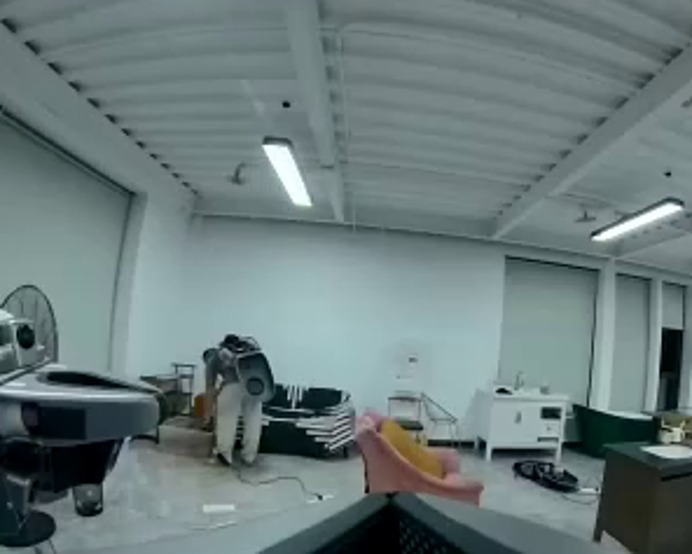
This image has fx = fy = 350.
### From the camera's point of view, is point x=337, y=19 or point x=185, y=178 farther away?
Point x=185, y=178

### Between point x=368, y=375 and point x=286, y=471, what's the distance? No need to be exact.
1.6 m

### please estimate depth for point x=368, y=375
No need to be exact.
4.2 m

